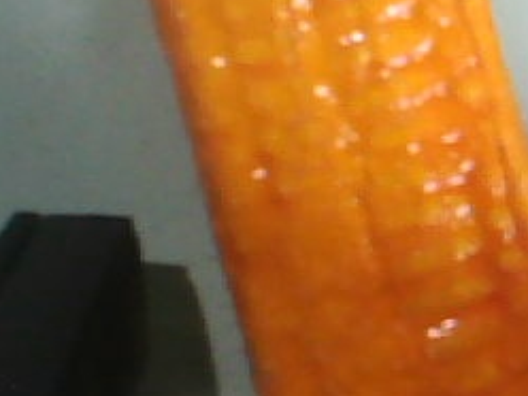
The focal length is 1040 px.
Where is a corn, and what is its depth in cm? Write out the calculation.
Pixel: (437, 384)
Endpoints: (189, 130), (499, 45)
Apparent span = sqrt((499 - 189)**2 + (130 - 45)**2) = 321 px
Physical span ~ 3.3 cm
Distance from the camera = focal length * physical span / apparent span = 1040 * 3.3 / 321 = 10.7 cm
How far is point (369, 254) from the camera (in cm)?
10.1
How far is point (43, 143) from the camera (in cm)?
13.4
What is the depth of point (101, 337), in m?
0.097
